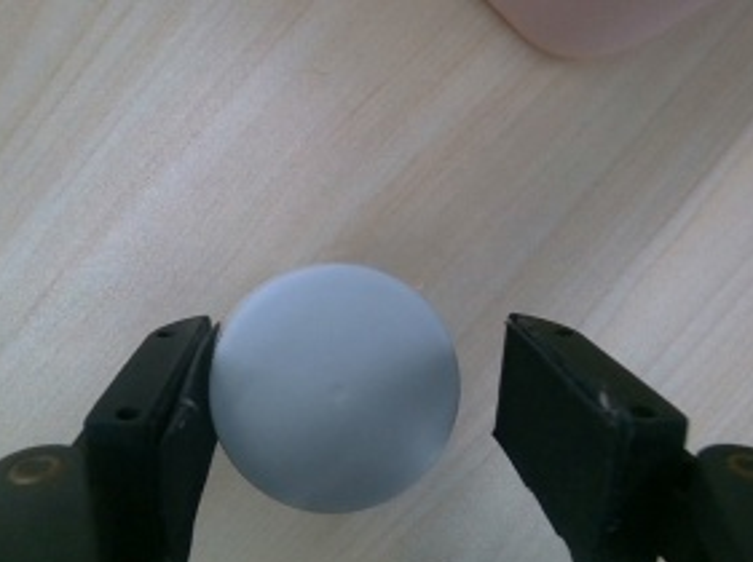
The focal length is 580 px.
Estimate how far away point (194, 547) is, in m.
0.15
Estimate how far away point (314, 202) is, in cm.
14.2
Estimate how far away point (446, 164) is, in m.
0.14
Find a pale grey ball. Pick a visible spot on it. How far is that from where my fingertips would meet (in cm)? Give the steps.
Where the fingertips would meet: at (355, 354), depth ≈ 11.2 cm
Pale grey ball: at (336, 386), depth ≈ 9.0 cm
Ahead = object depth − fingertip depth = 9.0 − 11.2 = -2.2 cm
Right of the fingertips ≈ -0.5 cm
Down from the fingertips ≈ 0.4 cm
Distance = √(ahead² + right² + down²) = √((-2.2)² + (-0.5)² + 0.4²) = 2.3 cm
